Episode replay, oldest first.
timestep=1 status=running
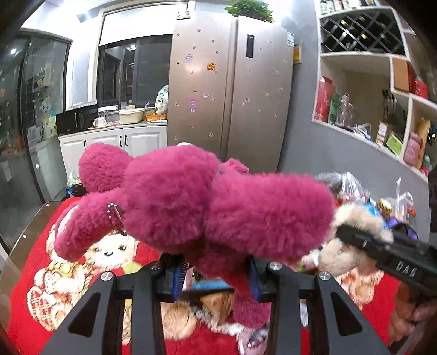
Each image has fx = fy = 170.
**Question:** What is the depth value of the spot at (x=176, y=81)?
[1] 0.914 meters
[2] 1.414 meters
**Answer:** 1

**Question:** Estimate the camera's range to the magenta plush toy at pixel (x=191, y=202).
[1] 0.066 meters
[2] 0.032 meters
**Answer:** 1

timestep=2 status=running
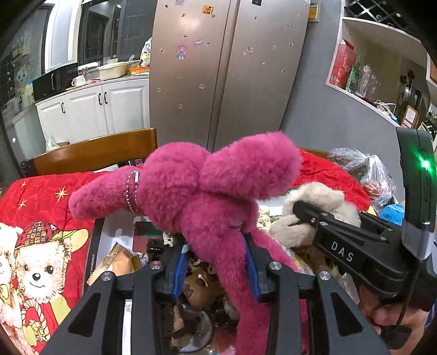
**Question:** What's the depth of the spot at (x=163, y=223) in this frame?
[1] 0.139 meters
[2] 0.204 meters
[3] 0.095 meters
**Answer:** 3

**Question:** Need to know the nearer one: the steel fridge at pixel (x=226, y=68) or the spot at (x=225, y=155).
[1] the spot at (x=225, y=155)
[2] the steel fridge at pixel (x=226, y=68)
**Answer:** 1

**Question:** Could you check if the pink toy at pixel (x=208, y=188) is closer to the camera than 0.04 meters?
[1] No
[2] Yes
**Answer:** 1

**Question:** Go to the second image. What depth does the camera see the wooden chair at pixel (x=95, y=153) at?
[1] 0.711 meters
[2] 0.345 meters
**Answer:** 2

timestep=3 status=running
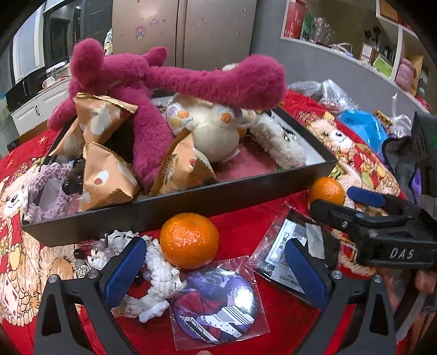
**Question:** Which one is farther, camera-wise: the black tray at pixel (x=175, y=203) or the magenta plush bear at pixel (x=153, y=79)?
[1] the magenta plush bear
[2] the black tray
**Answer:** 1

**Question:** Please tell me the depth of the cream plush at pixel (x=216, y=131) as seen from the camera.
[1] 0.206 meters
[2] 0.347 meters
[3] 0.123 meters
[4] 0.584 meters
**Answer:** 3

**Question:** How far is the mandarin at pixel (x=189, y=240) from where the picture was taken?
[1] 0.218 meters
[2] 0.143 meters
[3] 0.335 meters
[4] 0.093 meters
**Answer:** 4

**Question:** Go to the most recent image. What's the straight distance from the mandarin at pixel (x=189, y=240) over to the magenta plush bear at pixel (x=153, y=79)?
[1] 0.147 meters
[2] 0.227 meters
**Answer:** 1

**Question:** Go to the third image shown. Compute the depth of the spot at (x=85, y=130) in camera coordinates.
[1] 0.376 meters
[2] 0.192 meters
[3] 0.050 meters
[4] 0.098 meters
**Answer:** 4

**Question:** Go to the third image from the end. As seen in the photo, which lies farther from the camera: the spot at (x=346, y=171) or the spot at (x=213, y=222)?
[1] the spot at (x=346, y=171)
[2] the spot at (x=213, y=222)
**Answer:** 1

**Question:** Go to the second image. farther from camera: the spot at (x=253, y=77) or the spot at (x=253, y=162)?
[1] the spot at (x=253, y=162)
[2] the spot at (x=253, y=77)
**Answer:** 2

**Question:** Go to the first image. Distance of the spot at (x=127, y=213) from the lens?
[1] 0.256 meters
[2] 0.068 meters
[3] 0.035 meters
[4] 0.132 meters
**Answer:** 2

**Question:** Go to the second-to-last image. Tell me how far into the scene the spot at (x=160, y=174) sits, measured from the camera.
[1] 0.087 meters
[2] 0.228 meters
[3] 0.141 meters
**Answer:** 1

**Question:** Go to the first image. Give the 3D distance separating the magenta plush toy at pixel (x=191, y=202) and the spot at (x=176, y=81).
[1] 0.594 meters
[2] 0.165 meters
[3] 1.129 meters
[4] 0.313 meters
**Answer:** 3

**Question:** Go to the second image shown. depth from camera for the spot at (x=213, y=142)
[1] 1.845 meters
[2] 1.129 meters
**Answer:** 2

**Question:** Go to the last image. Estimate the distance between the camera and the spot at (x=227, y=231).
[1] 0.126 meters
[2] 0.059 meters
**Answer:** 1

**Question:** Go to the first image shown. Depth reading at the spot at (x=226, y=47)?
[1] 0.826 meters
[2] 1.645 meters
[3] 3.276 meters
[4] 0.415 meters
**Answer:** 1

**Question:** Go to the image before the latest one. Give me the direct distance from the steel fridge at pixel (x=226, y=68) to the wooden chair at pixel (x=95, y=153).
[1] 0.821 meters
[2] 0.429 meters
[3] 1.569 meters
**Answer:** 1

